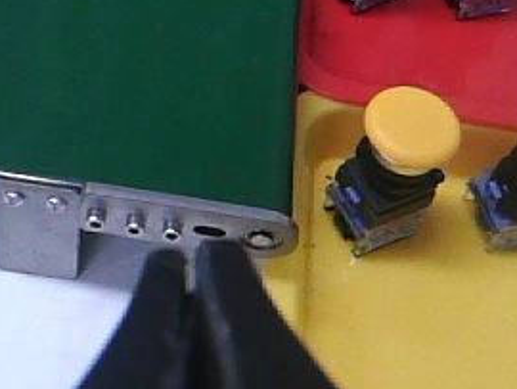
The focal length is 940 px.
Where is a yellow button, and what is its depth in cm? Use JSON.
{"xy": [410, 121], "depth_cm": 36.4}
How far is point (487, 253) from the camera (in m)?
0.417
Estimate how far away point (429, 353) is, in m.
0.384
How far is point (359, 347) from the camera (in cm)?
38.3
